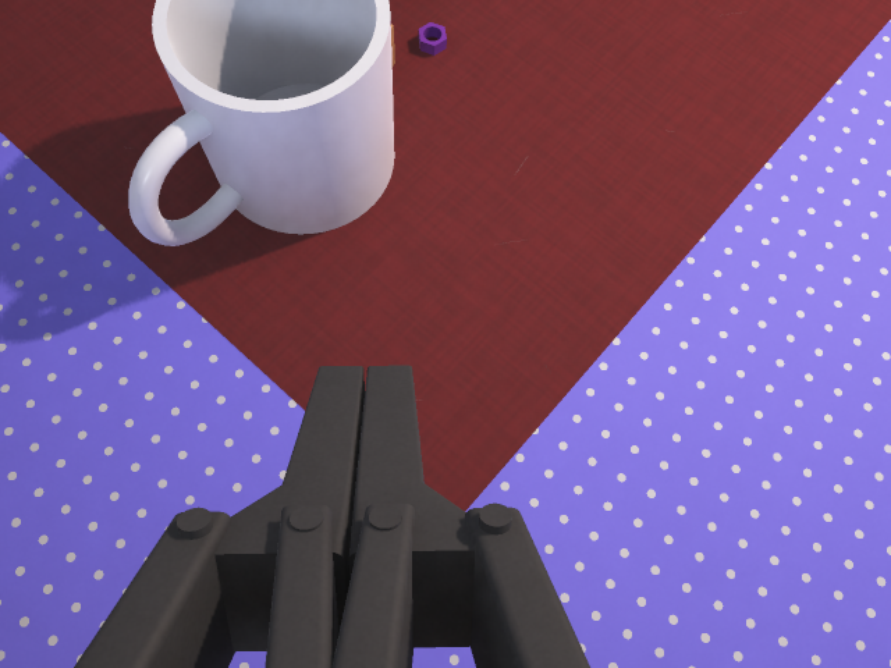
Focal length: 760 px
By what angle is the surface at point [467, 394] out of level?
approx. 0 degrees
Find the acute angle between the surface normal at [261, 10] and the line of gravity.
approx. 89 degrees
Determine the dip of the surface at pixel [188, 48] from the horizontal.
approx. 89 degrees
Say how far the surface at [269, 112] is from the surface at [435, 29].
approx. 149 millimetres
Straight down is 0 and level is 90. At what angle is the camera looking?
approx. 21 degrees
